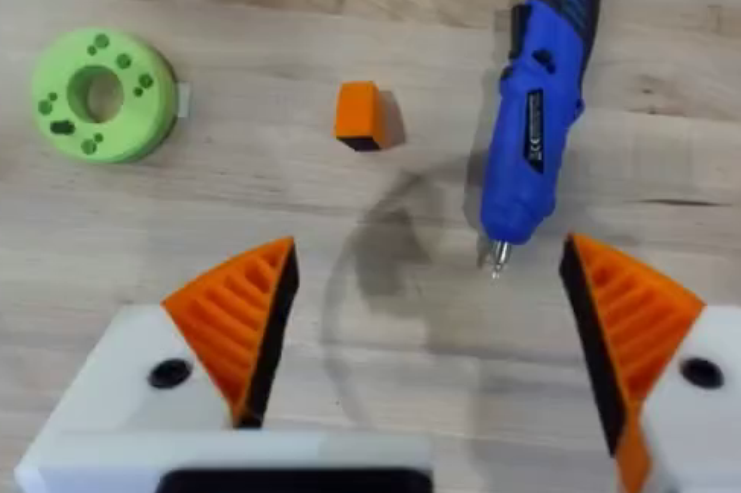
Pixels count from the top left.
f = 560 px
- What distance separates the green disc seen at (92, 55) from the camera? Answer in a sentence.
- The camera is separated from the green disc seen at (92, 55) by 14.3 in.
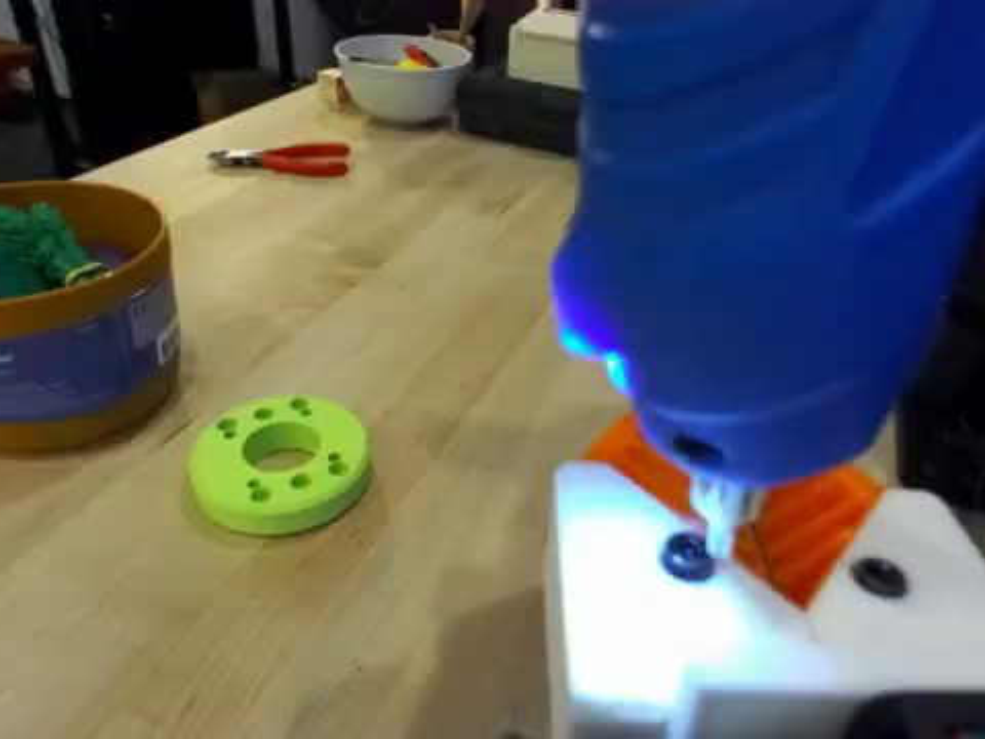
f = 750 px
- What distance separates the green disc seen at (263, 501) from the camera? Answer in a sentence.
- The camera is separated from the green disc seen at (263, 501) by 14.1 in.
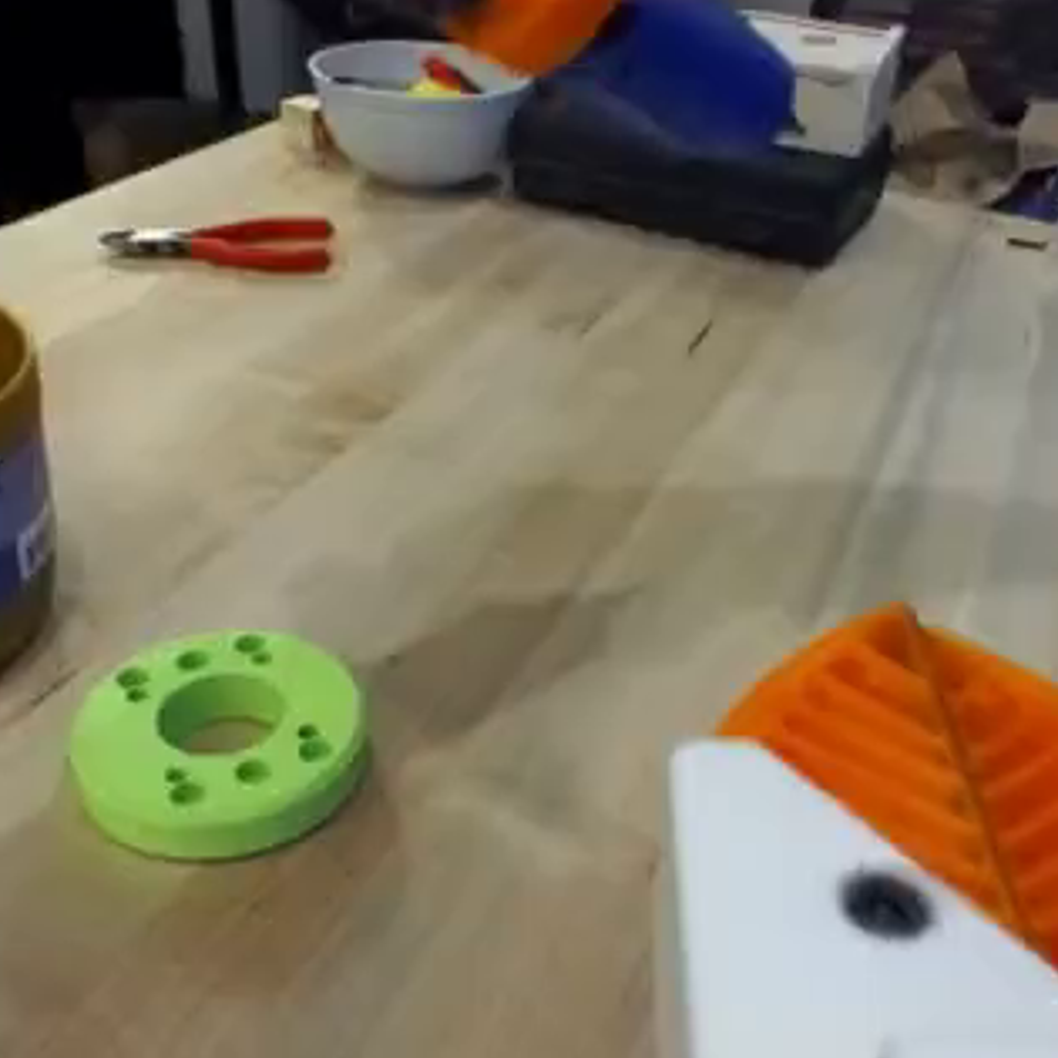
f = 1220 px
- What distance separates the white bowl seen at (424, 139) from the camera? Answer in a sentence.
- The camera is separated from the white bowl seen at (424, 139) by 31.6 in.
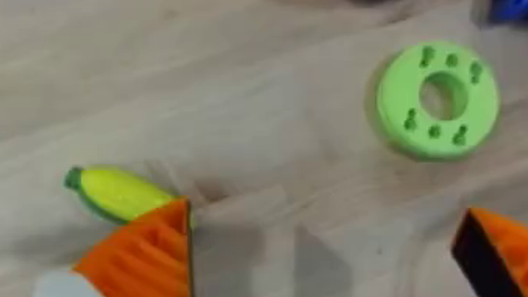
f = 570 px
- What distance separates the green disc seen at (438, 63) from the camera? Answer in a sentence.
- The camera is separated from the green disc seen at (438, 63) by 17.3 in.
